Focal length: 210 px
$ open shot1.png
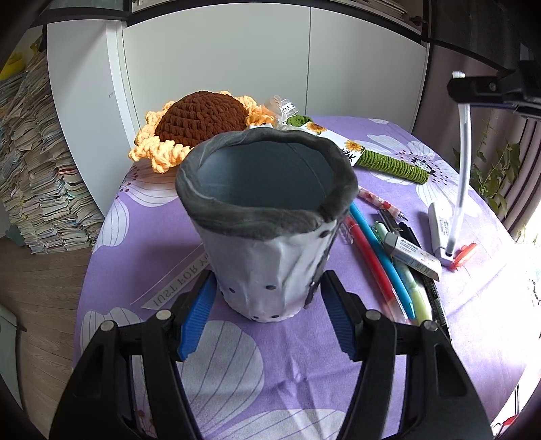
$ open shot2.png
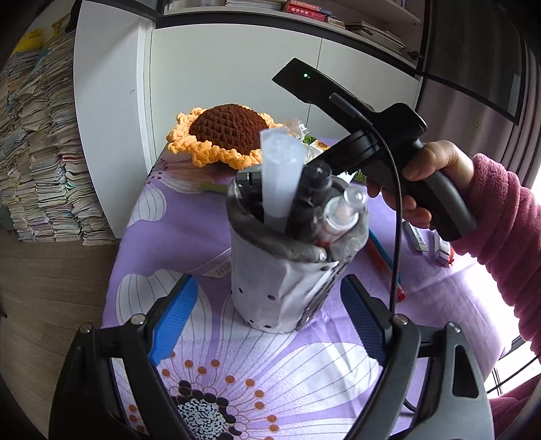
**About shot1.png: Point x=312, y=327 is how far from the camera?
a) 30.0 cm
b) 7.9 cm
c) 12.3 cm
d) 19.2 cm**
c

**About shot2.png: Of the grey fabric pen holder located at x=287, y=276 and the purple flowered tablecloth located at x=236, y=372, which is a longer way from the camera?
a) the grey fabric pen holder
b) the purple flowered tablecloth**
b

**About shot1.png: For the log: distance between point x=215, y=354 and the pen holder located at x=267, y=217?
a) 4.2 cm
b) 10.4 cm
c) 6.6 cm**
b

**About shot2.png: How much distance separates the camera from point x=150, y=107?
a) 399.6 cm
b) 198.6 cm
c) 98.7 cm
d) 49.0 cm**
d

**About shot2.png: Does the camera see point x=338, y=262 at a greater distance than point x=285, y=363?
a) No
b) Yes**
a

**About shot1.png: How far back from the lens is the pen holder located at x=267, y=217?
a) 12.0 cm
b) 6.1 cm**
b

